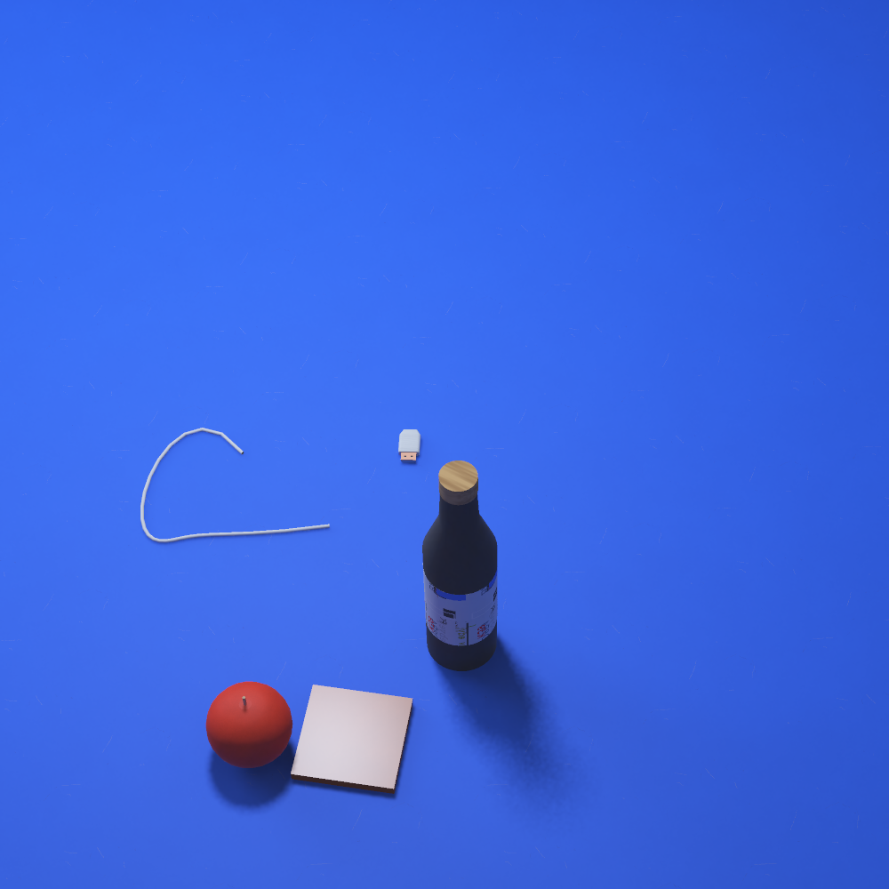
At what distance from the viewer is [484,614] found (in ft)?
4.943

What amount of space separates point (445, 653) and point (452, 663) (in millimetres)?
13

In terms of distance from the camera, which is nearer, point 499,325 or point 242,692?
point 242,692

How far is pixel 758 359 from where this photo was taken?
5.821 feet

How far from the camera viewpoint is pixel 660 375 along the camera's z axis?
69.45 inches

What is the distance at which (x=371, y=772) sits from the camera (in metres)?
1.495

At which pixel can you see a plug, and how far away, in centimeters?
[409, 445], 170.7 centimeters

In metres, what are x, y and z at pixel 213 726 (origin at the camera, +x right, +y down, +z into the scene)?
(-0.184, 0.225, 1.474)

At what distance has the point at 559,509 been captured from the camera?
1667 mm

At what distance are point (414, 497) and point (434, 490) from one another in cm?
1.9

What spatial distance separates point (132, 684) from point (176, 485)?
21.1cm

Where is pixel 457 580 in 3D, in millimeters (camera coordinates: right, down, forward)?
(10, 108, 1458)

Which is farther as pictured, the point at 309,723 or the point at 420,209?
the point at 420,209

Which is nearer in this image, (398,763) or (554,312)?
(398,763)

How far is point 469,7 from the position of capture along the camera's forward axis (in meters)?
2.117

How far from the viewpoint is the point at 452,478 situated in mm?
1399

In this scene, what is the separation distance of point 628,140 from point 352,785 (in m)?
0.815

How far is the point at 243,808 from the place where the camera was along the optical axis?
1.486m
